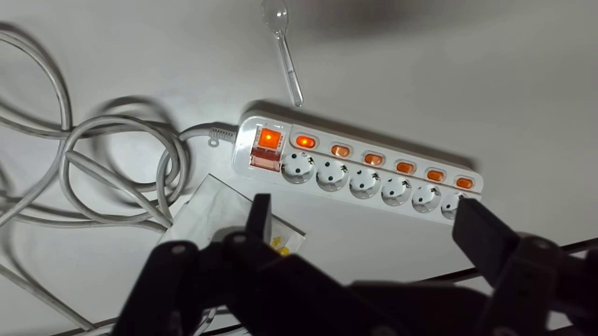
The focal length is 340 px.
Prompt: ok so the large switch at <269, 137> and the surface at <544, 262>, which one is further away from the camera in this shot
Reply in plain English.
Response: Of the two, the large switch at <269, 137> and the surface at <544, 262>, the farther is the large switch at <269, 137>.

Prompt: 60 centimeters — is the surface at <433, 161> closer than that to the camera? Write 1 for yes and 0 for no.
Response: 1

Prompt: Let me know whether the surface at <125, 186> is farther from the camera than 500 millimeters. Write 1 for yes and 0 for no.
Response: 0

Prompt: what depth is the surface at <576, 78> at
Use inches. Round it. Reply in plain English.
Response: The surface at <576, 78> lies at roughly 17 inches from the camera.

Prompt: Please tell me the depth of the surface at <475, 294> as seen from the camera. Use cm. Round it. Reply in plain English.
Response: In camera coordinates, the surface at <475, 294> has a depth of 9 centimeters.

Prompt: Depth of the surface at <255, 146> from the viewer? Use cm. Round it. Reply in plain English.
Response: Relative to the camera, the surface at <255, 146> sits at a depth of 38 centimeters.

